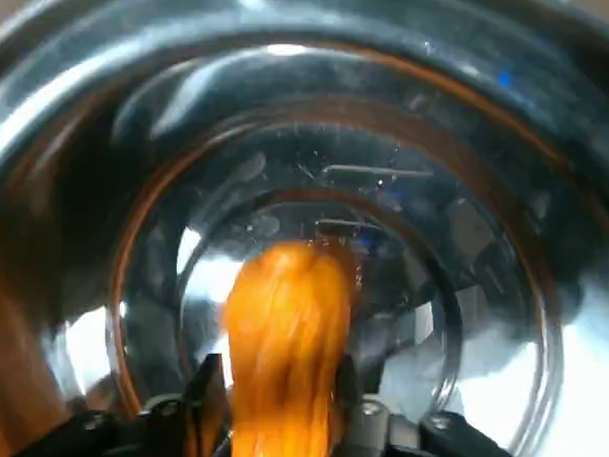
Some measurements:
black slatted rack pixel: Not found.
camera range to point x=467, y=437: 95 millimetres.
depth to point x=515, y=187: 174 millimetres.
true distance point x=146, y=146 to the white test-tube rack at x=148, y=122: Not visible.
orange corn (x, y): x=280, y=323
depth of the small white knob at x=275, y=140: Not in the image.
